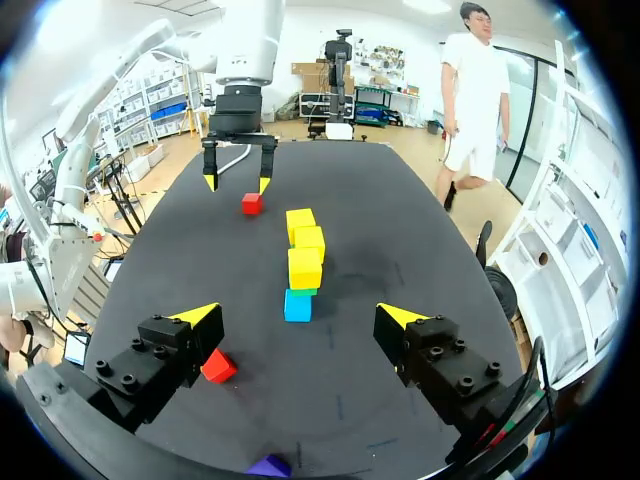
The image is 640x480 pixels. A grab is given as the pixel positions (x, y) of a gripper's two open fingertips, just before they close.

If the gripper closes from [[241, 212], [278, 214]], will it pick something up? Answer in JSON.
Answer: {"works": false, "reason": "misses"}

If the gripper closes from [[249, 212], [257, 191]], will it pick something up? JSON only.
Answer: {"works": true}

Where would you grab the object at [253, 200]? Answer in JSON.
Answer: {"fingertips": [[239, 200], [272, 201]]}

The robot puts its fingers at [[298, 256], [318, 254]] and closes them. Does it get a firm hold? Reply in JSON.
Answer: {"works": false, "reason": "too_narrow"}

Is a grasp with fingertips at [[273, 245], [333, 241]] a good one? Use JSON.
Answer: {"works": true}

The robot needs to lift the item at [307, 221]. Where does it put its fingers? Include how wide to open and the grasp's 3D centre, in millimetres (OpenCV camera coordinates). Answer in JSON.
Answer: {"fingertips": [[286, 256], [330, 253]], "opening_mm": 50, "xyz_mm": [3, 26, 242]}

